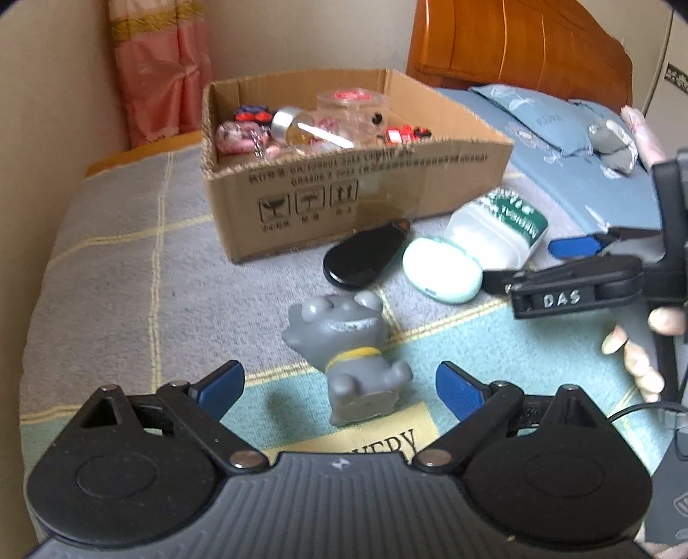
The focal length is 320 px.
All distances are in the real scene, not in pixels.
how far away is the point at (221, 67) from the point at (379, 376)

About 1095 millimeters.

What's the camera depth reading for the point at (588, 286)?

About 132 millimeters.

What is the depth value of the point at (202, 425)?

About 71 millimeters.

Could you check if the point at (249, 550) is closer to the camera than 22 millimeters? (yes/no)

No.

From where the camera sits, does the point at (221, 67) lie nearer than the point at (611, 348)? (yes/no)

No.

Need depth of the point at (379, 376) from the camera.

About 143 millimeters.

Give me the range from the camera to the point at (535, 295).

About 153 millimeters.

